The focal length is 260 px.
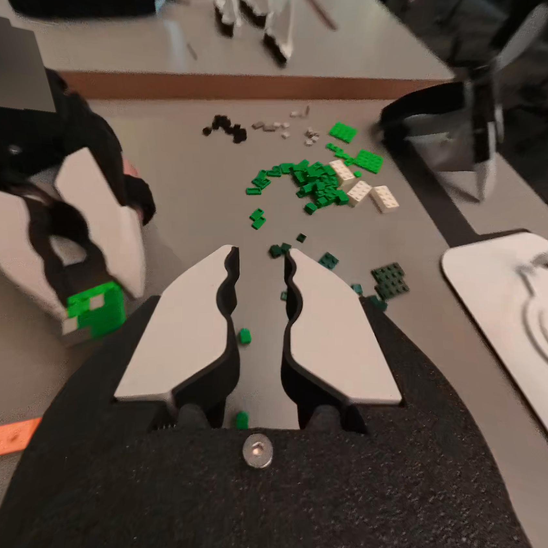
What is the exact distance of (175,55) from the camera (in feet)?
1.094

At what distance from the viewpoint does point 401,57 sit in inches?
17.67

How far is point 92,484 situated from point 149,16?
0.557m

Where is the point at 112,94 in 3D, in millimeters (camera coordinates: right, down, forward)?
(-204, -225, 312)

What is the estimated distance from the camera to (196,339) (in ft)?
0.250

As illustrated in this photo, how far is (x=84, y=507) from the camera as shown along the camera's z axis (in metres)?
0.041

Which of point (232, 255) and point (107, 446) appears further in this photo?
point (232, 255)

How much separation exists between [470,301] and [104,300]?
315mm

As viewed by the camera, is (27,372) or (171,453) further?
(27,372)

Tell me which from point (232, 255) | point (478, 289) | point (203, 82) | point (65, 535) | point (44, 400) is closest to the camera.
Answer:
point (65, 535)

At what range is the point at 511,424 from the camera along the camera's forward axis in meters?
0.225

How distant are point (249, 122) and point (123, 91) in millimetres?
161

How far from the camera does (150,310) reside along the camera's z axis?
0.278 feet

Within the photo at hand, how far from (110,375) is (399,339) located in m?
0.081

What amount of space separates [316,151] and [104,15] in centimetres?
35.2

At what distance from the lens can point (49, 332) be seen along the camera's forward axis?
0.188 m

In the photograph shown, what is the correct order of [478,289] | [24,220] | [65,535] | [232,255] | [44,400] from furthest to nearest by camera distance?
[478,289]
[44,400]
[24,220]
[232,255]
[65,535]

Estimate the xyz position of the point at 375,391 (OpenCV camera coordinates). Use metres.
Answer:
(0.025, 0.028, 0.066)

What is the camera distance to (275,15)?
36.9cm

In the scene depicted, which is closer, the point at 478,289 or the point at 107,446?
the point at 107,446

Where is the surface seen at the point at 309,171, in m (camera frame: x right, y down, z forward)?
(0.039, -0.118, 0.297)

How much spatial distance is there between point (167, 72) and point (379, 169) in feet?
0.959

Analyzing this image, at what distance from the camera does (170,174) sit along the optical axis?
0.915ft
